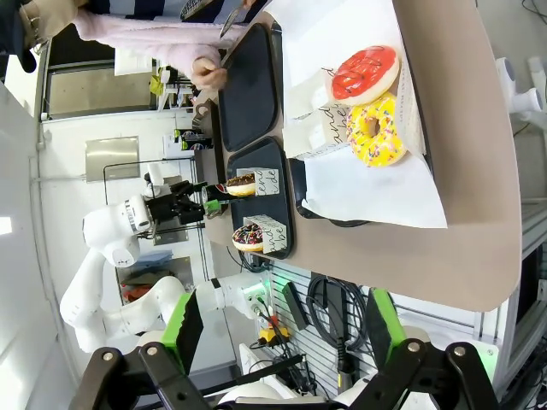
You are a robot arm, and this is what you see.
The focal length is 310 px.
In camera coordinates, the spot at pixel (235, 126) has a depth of 0.7 m.
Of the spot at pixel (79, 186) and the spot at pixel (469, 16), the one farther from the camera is the spot at pixel (79, 186).
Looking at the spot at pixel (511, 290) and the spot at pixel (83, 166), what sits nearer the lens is the spot at pixel (511, 290).
